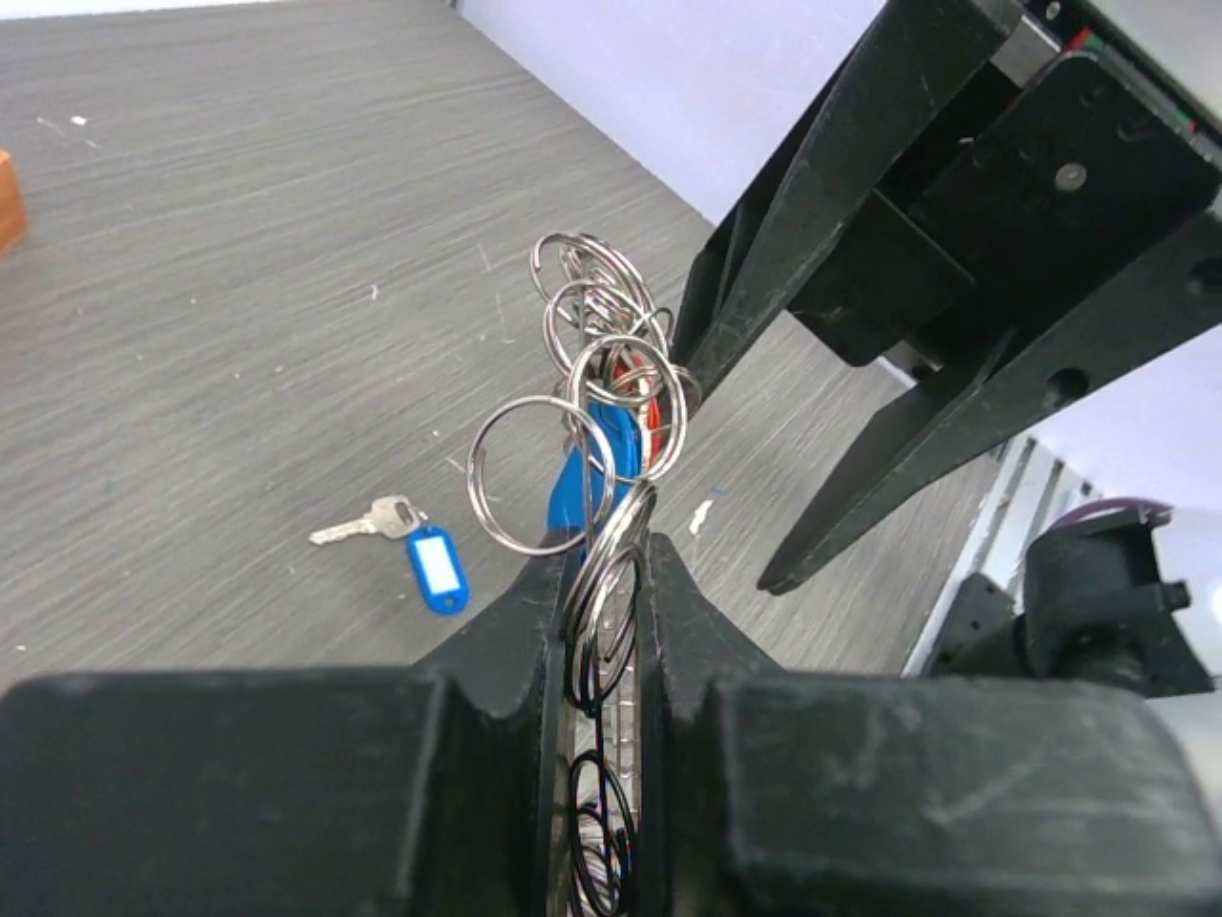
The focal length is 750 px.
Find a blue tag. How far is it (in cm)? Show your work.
Location: (430, 545)
Edge pixels: (422, 526), (453, 612)
Size in pixels = √((453 − 422)² + (612 − 526)²) = 91 px
True size ≈ 4.7 cm
Depth = focal length × true size ÷ size in pixels = 750 × 4.7 ÷ 91 = 38.7 cm
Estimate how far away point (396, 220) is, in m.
0.520
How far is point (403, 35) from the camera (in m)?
0.672
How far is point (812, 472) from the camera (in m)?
0.531
